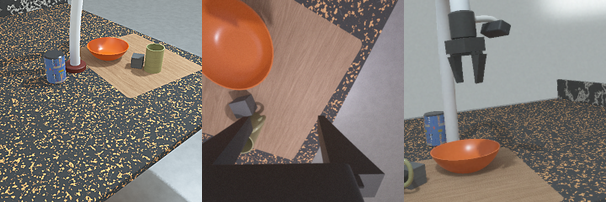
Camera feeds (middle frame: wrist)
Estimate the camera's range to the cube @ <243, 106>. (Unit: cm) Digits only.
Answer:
31.3
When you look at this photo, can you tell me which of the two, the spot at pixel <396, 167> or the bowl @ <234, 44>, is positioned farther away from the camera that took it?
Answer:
spot at pixel <396, 167>
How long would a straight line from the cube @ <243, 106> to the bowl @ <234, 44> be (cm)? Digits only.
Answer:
15.5
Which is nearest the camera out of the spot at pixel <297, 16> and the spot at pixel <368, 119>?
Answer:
spot at pixel <297, 16>
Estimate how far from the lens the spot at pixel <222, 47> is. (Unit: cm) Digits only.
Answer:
29.4
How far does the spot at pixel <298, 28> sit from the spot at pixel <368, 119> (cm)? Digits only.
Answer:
114.3
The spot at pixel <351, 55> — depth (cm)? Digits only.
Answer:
31.2
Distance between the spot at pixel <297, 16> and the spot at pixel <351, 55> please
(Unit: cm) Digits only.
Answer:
16.4
